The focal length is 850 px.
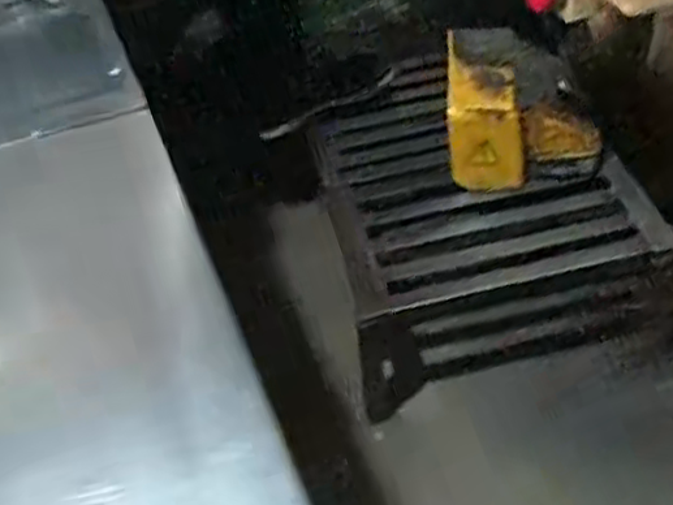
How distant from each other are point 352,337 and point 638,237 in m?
0.434

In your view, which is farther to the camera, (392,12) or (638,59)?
(392,12)

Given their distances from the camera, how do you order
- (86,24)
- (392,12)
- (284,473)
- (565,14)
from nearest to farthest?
(284,473)
(86,24)
(565,14)
(392,12)

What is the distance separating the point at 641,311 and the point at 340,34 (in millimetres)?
637

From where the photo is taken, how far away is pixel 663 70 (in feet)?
4.330

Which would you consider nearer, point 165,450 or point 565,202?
point 165,450

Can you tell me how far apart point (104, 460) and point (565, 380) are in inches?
36.81

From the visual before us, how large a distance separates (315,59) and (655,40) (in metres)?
0.536

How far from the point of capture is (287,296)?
1248mm

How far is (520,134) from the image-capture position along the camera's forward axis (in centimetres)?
124.5

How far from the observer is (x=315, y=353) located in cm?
124.5

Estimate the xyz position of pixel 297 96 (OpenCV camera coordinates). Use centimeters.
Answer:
(-6.9, -27.5, 150.3)

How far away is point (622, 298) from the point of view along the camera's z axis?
125.9 cm

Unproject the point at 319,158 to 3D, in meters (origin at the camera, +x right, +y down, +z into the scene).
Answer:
(-0.027, -0.151, 1.366)

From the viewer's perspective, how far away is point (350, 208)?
1.227m

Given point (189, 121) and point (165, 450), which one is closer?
point (165, 450)

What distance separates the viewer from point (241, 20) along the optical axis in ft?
3.890

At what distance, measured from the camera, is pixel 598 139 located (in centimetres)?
126.7

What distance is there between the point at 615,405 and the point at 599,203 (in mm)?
315

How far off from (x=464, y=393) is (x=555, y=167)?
0.368 m

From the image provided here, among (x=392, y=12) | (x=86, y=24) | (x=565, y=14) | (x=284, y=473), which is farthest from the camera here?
(x=392, y=12)

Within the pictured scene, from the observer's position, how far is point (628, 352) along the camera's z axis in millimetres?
1290

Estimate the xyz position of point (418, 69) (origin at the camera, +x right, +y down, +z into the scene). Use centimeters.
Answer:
(14.3, -32.0, 149.1)
